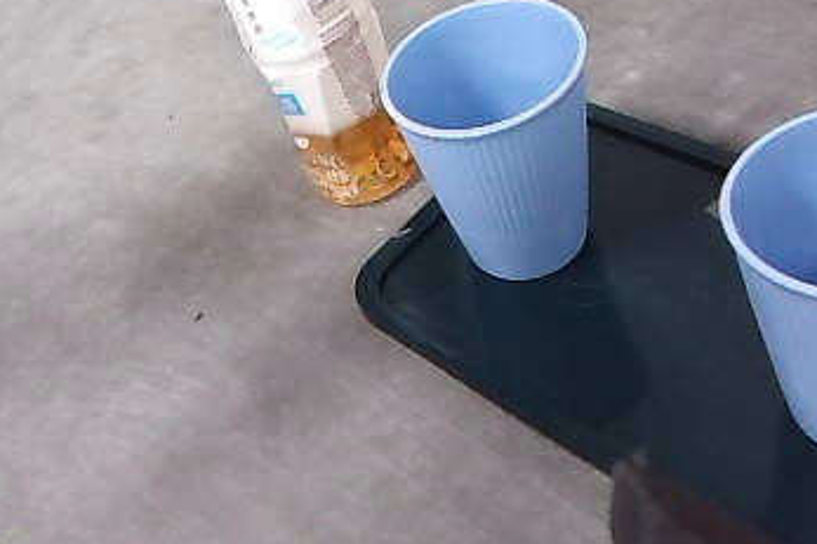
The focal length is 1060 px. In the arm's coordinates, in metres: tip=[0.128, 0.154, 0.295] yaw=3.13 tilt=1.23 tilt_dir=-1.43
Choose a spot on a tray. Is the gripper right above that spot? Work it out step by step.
Tray: pixel (610, 354)
Where the gripper would land: below the image
Offset right in the image ~ 0.042 m
Offset up in the image ~ 0.225 m
Image right, in the arm's axes = (cos(yaw), sin(yaw)) = (cos(3.13), sin(3.13)) = (-1.000, 0.012)
Image up, in the arm's axes = (-sin(yaw), cos(yaw)) = (-0.012, -1.000)
Move = offset right * image right + offset up * image up = 0.042 * (-1.000, 0.012) + 0.225 * (-0.012, -1.000) = (-0.045, -0.224) m
New position = tip + move = (0.128, 0.154) + (-0.045, -0.224) = (0.083, -0.070) m
Distance to move = sqrt((-0.045)**2 + (-0.224)**2) = 0.228 m
Lined up (within 0.02 m)? 0.228 >= 0.02, so no
